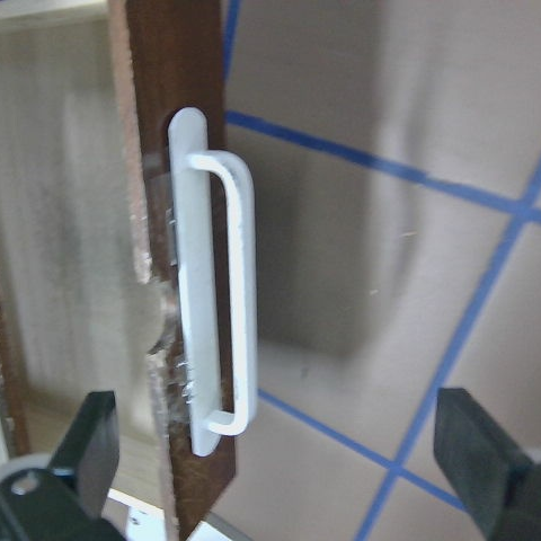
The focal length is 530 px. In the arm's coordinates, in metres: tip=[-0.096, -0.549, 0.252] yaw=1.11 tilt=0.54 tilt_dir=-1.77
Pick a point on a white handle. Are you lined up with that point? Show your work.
White handle: at (191, 158)
Spot straight below the gripper: (441, 218)
Gap right in the image ≈ -0.087 m
Gap up in the image ≈ 0.057 m
Image right, in the arm's axes = (cos(yaw), sin(yaw)) = (cos(1.11), sin(1.11)) = (0.445, 0.896)
Image up, in the arm's axes = (-sin(yaw), cos(yaw)) = (-0.896, 0.445)
Move = gap right × image right + gap up × image up = -0.087 × (0.445, 0.896) + 0.057 × (-0.896, 0.445) = (-0.090, -0.053) m
New position = tip + move = (-0.096, -0.549) + (-0.090, -0.053) = (-0.186, -0.602) m
Length of the move = √((-0.090)² + (-0.053)²) = 0.104 m
Lined up (within 0.02 m)? 0.104 ≥ 0.02, so no
